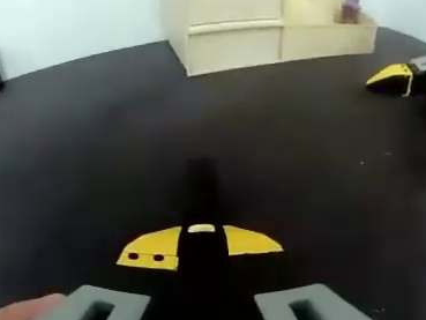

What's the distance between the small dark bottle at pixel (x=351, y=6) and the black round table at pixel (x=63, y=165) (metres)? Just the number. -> 0.463
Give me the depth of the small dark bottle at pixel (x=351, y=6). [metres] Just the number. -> 0.305
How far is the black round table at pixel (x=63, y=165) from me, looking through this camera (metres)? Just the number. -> 0.169
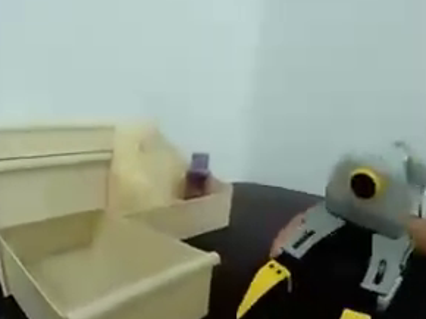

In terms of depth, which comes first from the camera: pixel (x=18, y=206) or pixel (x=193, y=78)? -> pixel (x=18, y=206)
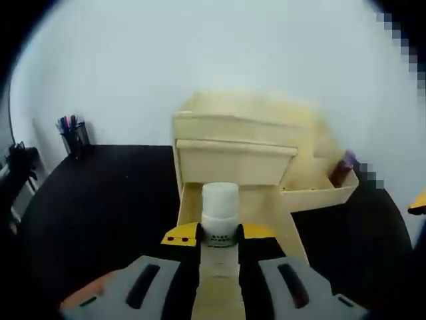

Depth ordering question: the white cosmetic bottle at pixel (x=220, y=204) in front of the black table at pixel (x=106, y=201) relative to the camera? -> yes
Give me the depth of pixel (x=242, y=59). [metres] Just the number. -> 0.242
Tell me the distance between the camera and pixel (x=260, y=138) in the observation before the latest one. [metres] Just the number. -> 0.869
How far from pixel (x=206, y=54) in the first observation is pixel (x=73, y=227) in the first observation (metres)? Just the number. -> 0.233
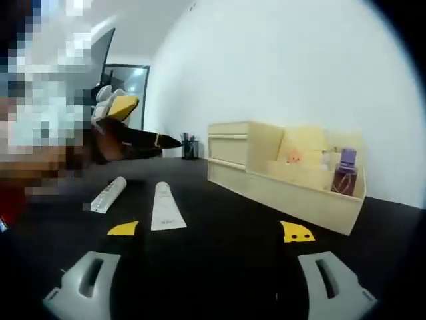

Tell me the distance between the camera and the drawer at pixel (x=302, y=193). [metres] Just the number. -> 0.167
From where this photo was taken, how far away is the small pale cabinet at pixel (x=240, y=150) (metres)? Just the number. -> 0.273
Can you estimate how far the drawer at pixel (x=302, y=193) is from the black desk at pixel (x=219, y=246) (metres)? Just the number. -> 0.134
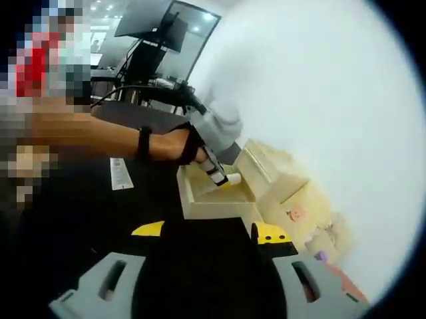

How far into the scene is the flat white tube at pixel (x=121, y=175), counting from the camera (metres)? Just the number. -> 0.245
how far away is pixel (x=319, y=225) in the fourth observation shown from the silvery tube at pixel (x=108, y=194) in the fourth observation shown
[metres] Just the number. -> 0.342
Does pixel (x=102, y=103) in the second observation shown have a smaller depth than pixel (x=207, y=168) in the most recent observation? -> no
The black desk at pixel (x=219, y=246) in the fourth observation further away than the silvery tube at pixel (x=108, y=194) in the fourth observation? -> no
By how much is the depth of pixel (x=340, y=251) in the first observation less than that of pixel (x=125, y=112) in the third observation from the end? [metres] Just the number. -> 0.188
